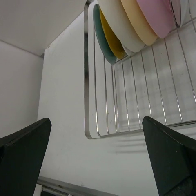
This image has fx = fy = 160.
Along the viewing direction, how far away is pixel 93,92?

53.2 cm

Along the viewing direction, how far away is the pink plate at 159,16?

25.3 cm

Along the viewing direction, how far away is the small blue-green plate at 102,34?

36.2 cm

